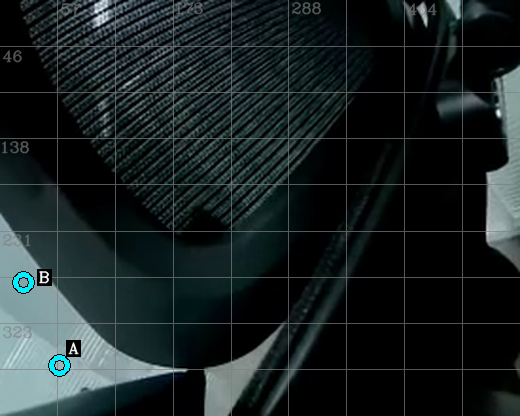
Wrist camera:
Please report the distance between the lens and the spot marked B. 47.2 in
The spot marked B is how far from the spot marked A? 17.6 in
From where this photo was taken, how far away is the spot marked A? 45.4 in
